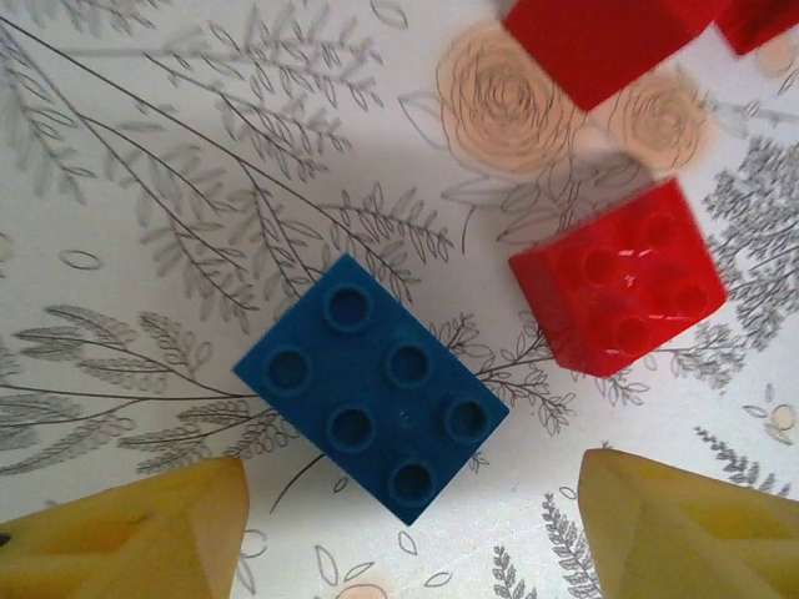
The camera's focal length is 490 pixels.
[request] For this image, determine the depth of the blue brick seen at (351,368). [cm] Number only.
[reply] 9.3
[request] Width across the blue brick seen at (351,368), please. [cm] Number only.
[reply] 3.0
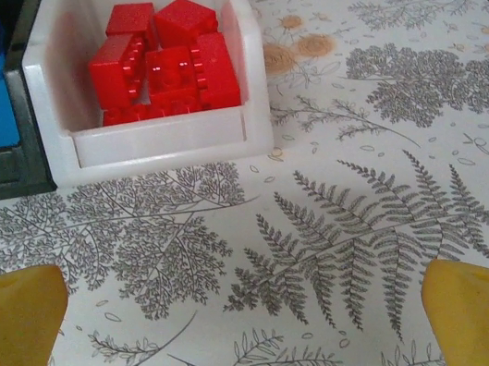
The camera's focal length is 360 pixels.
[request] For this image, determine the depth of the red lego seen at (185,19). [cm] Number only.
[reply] 27.1
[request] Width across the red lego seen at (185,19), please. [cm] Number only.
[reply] 4.4
